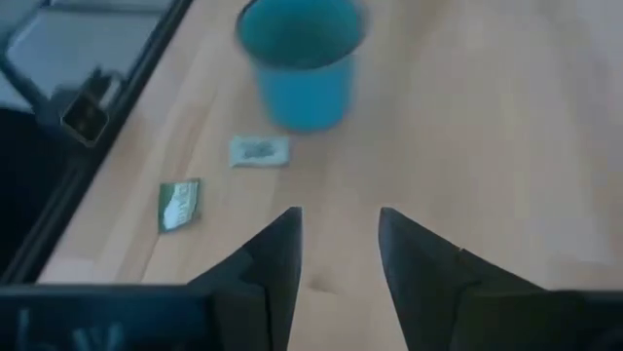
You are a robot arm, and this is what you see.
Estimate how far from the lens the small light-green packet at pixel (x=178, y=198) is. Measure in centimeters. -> ~28.7 cm.
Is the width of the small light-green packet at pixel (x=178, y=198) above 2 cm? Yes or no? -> Yes.
